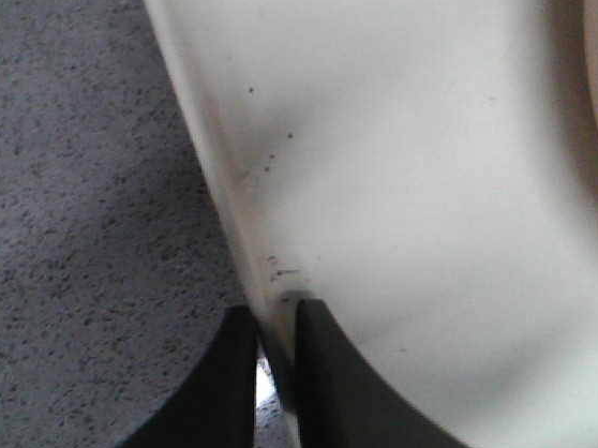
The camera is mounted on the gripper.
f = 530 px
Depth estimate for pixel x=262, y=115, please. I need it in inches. Approx. 5 in
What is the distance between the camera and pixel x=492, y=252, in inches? Approx. 5 in
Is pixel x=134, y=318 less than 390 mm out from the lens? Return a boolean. True
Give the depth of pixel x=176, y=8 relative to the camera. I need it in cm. Approx. 12 cm
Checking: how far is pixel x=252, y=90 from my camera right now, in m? Approx. 0.13 m
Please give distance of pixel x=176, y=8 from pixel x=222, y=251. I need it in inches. Approx. 5 in
